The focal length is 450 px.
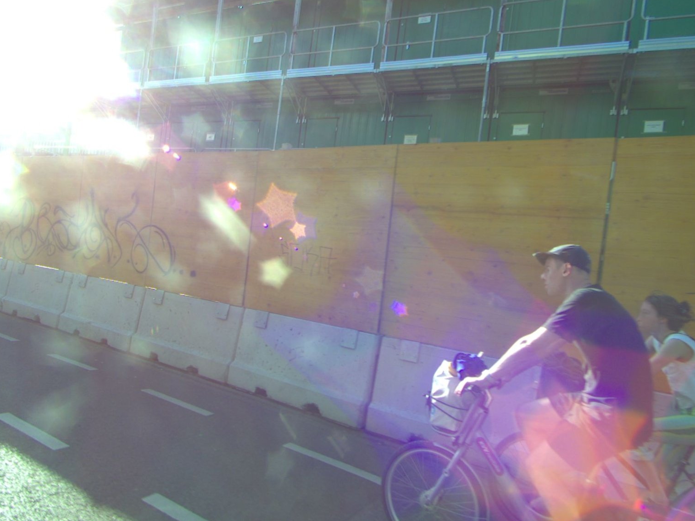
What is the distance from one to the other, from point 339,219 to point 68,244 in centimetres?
558

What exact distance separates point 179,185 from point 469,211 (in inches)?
169

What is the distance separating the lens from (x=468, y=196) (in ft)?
15.1

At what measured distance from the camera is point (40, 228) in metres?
8.36

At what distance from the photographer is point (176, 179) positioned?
6.66 m

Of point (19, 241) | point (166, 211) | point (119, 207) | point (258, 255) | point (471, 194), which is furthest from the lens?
point (19, 241)

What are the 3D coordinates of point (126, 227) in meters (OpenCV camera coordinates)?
(-3.57, -0.52, 7.17)

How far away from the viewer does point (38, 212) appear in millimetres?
8459

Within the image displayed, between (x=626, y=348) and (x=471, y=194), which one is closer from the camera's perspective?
(x=626, y=348)

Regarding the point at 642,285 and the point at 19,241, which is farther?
the point at 19,241

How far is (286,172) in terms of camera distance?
570 cm

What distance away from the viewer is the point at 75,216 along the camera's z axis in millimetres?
7893

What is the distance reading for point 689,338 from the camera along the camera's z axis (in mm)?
2824

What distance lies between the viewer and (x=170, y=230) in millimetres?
6671

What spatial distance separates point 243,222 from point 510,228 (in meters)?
3.38

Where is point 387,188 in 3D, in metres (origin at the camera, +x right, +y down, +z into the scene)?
(0.43, -0.76, 4.99)

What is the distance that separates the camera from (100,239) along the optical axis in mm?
7429

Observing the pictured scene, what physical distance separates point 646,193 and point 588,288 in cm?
208

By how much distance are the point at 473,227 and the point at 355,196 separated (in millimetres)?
1366

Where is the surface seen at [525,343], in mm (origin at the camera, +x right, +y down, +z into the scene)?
(1680, 759, 4327)

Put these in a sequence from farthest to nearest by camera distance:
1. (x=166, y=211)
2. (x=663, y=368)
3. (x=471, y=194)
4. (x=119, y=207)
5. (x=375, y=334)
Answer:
(x=119, y=207) → (x=166, y=211) → (x=375, y=334) → (x=471, y=194) → (x=663, y=368)

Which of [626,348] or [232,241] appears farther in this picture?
[232,241]

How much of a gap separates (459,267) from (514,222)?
67cm
